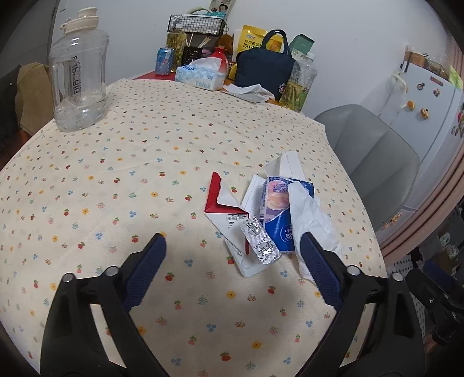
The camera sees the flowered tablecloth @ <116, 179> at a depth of 17.5 centimetres.
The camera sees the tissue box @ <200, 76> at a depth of 44.3 centimetres.
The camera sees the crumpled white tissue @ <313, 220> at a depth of 15.9 centimetres.
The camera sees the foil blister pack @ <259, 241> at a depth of 13.5 centimetres.
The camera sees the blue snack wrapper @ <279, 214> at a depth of 16.2 centimetres.
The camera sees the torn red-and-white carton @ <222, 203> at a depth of 17.9 centimetres.
